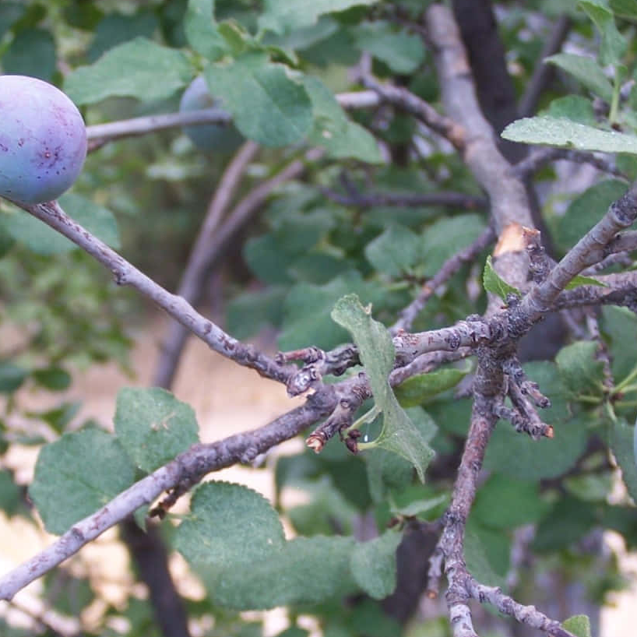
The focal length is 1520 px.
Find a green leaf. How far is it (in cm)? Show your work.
Pixel: (381, 389)
Edge pixels: (347, 296), (420, 479)
Size in pixels = sqrt((420 - 347)^2 + (479 - 296)^2) = 197 px
Physical size: about 4.8 cm
Distance from the camera = focal length * physical size / size in pixels = 1520 * 4.8 / 197 = 37.0 cm
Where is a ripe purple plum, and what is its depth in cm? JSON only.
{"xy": [19, 138], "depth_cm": 36.6}
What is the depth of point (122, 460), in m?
0.45
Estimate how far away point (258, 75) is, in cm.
54.9
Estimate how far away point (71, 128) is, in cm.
37.7
